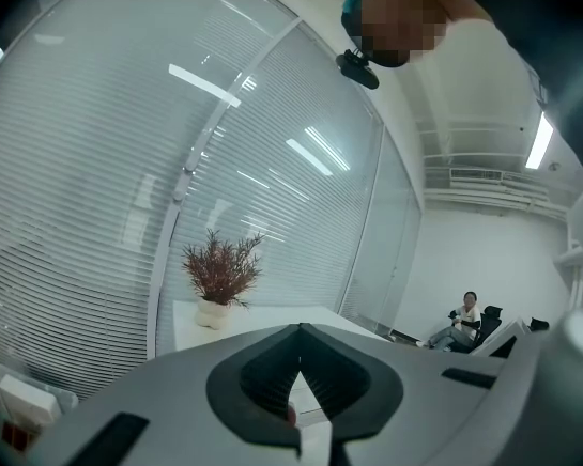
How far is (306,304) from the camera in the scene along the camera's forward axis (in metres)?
0.851

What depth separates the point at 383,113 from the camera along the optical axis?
1.177m

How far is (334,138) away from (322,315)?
3.249 ft

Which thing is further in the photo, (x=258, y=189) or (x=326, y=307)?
(x=326, y=307)

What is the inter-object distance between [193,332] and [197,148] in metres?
0.535

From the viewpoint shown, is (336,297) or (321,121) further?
(336,297)

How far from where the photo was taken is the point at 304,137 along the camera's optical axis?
2.370 ft

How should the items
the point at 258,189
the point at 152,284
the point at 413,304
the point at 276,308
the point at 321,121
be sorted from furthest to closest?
the point at 413,304 → the point at 321,121 → the point at 276,308 → the point at 258,189 → the point at 152,284

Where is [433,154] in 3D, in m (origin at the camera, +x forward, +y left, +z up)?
(2.066, -2.425, 1.405)

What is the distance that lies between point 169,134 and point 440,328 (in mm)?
3466

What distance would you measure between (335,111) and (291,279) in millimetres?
1006

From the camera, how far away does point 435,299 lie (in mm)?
1862

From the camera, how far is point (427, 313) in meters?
1.882

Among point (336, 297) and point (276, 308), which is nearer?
point (276, 308)

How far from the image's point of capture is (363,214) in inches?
43.23

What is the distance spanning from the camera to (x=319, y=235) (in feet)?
2.794

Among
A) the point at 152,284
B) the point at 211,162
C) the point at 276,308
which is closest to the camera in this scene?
the point at 152,284

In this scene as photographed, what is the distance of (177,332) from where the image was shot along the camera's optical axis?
1.000ft

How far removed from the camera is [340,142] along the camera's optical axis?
88.3 cm

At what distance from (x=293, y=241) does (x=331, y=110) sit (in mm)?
798

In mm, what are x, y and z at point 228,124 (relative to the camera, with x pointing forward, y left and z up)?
(513, 232, 396)

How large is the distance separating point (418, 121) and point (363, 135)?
74.26 inches

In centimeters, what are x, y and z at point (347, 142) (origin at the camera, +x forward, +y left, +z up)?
(91.9, -34.5, 57.8)
